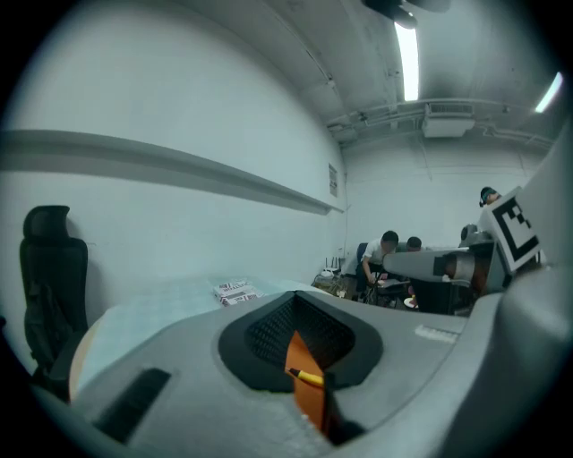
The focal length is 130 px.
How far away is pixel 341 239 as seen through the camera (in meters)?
2.638

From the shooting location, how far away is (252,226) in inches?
45.34

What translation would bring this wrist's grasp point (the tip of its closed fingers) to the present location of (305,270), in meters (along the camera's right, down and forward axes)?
(0.228, 0.536, 1.707)

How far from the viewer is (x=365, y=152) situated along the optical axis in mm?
2467

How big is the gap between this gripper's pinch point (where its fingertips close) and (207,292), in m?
0.714

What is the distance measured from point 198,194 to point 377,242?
2052 mm

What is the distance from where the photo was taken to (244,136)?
886 millimetres

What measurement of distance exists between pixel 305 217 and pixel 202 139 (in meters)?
1.445

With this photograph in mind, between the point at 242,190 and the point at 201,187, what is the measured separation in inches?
13.03

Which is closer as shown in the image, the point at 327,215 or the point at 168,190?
the point at 168,190

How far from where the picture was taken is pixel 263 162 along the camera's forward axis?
1045mm

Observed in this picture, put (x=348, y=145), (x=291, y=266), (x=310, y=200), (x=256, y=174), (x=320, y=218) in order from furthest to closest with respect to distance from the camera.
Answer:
1. (x=348, y=145)
2. (x=320, y=218)
3. (x=310, y=200)
4. (x=291, y=266)
5. (x=256, y=174)

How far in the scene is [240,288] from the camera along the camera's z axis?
2.000ft

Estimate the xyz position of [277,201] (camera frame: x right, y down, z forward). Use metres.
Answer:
(-0.114, -0.282, 1.410)

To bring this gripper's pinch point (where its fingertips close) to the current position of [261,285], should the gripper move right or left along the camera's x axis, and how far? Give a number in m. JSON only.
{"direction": "left", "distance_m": 0.164}

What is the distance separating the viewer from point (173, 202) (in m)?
0.678

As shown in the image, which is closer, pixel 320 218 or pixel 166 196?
pixel 166 196

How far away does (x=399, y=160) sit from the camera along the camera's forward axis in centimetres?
206.6

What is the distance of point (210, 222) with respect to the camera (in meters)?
0.874

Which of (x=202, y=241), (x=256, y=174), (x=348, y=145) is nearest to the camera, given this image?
(x=202, y=241)

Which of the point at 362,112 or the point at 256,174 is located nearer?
the point at 256,174

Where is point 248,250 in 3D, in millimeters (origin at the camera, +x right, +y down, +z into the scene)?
(-344, 186, 1119)

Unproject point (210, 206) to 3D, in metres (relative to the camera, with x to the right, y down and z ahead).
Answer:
(-0.551, -0.157, 0.873)

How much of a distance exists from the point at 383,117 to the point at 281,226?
2688 mm

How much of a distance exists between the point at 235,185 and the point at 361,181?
2.587m

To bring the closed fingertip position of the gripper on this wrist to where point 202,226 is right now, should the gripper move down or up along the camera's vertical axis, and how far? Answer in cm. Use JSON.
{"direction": "up", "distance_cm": 6.4}

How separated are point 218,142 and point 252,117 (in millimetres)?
431
